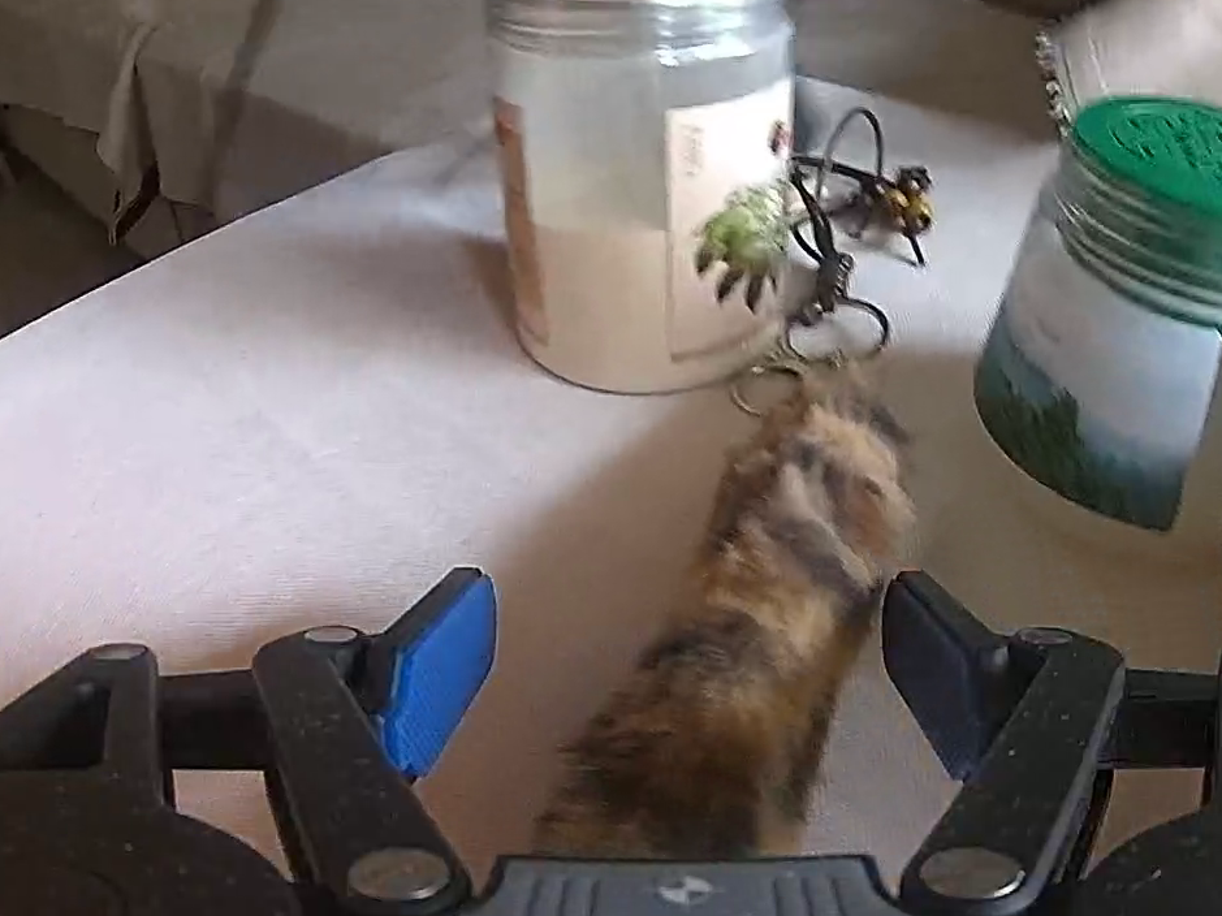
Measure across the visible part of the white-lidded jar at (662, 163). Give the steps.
Real span ≈ 6.8 cm
Edge pixels: (502, 171), (788, 158)
Span in the image = sqrt((788 - 502)^2 + (171 - 158)^2) = 286 px
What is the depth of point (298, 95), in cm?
72.6
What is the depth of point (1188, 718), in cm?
7.5
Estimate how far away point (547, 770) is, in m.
0.16
